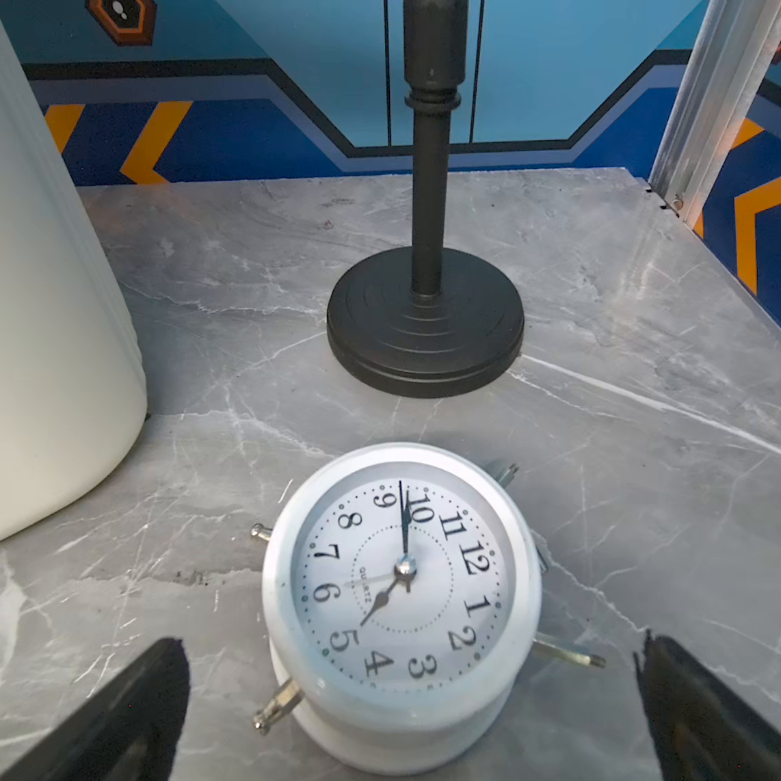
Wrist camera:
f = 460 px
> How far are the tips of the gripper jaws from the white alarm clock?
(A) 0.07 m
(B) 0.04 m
B
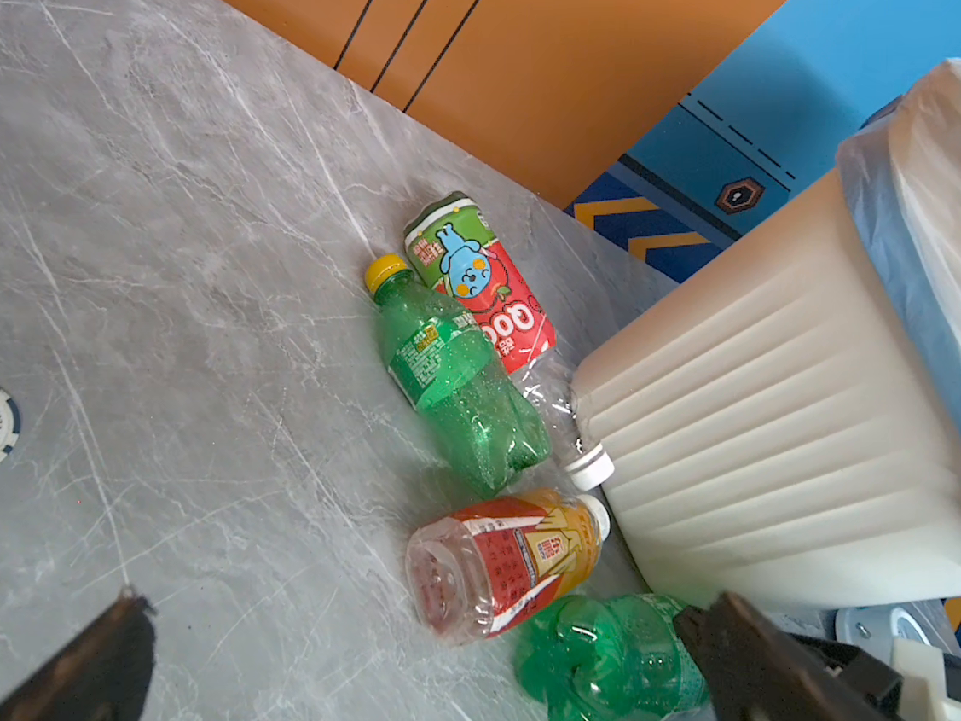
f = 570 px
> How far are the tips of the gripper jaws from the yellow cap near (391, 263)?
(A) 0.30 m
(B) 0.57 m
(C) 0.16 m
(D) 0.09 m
A
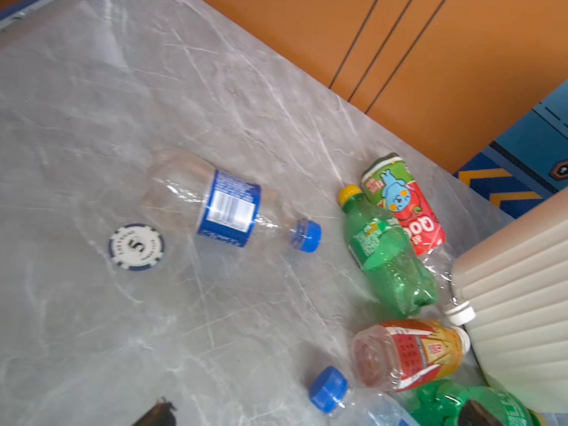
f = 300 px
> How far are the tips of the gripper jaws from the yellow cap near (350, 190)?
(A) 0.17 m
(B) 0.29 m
B
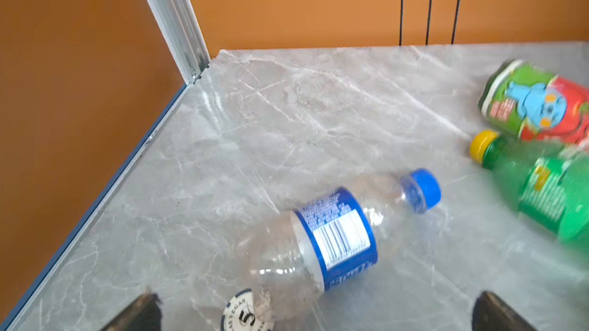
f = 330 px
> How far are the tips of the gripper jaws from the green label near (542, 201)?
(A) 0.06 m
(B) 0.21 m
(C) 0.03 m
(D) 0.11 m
B
